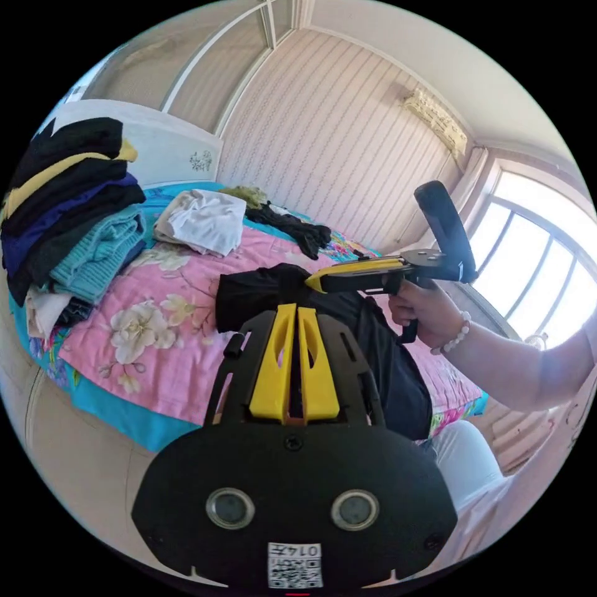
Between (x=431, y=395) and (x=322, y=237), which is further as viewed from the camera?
(x=322, y=237)

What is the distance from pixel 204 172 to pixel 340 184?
1458mm

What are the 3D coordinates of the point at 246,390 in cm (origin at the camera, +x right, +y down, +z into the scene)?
(-2.2, 3.8, 6.5)

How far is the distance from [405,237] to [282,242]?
2156mm

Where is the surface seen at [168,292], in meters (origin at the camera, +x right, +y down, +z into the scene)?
(-0.274, -0.015, 0.308)

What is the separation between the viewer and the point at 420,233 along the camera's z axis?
209.5 centimetres

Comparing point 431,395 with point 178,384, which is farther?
point 431,395

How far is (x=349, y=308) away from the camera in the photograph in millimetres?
593

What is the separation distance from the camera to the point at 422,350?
0.621 meters

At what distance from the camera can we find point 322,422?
5.8 cm

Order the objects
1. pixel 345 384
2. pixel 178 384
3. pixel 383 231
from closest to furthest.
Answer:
1. pixel 345 384
2. pixel 178 384
3. pixel 383 231

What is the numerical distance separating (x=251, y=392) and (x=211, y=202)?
0.701 metres

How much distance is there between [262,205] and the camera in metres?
1.250

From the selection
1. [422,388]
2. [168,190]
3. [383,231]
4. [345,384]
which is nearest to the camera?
[345,384]

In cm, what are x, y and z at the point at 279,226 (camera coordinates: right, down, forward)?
(-11.8, -45.3, 104.3)

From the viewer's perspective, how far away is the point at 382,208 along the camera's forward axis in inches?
75.65

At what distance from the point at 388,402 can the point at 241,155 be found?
7.493 ft

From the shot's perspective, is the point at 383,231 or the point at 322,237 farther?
the point at 383,231

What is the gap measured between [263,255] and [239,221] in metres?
0.156

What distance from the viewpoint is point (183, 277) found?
0.367 m

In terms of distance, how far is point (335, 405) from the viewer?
0.060 m

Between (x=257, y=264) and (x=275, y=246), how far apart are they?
23.4 cm

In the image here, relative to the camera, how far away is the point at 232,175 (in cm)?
159.4
